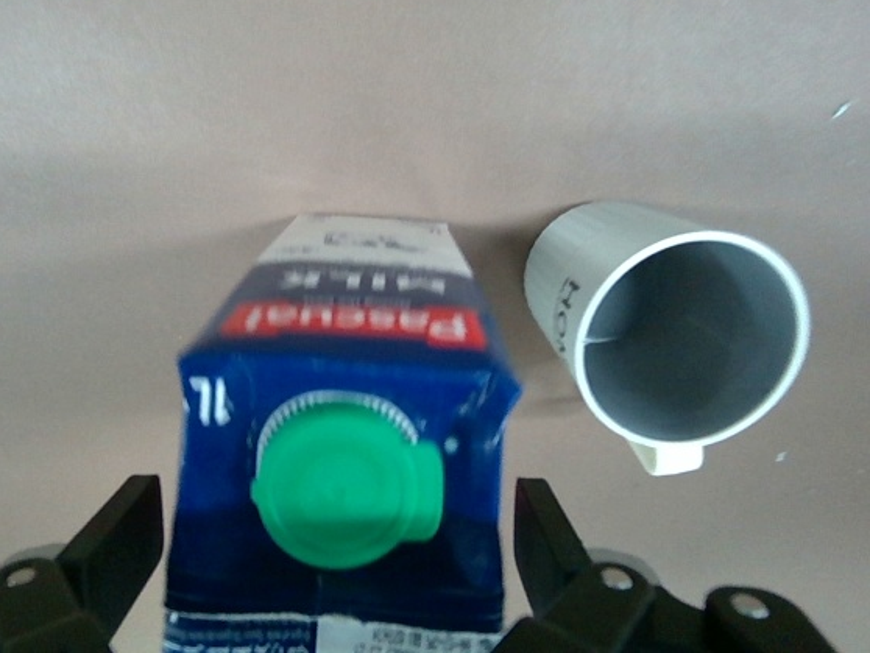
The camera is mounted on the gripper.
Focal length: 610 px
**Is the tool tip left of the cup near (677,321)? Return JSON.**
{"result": true}

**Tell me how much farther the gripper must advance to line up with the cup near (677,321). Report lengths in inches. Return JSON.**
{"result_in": 4.8}

